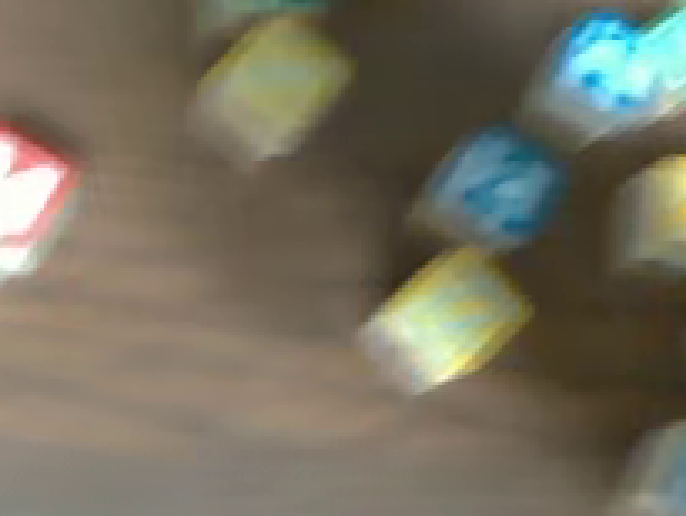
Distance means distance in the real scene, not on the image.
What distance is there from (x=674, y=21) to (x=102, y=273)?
8.86 inches

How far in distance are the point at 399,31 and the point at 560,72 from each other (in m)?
0.061

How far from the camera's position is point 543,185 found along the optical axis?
0.392 metres

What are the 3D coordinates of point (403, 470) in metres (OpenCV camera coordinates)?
(0.020, 0.068, 0.358)

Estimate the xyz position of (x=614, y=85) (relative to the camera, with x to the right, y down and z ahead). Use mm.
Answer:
(97, -62, 380)

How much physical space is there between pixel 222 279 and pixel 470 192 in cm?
9.1

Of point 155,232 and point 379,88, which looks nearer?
point 155,232

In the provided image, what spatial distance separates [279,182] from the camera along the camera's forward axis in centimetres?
37.2

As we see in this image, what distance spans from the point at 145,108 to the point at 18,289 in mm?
73

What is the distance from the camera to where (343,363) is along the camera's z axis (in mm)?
362

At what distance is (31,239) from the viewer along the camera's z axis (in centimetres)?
34.7

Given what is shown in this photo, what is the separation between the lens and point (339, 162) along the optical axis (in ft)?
1.243

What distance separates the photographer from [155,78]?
0.371m

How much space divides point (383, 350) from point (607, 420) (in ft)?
0.274

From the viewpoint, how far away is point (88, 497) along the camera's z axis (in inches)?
13.15

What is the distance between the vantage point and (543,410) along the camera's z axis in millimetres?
374

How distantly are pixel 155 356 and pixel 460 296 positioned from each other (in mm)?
98

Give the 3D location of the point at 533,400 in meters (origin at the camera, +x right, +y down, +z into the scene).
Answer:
(0.066, 0.048, 0.374)

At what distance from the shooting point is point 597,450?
37.5 cm
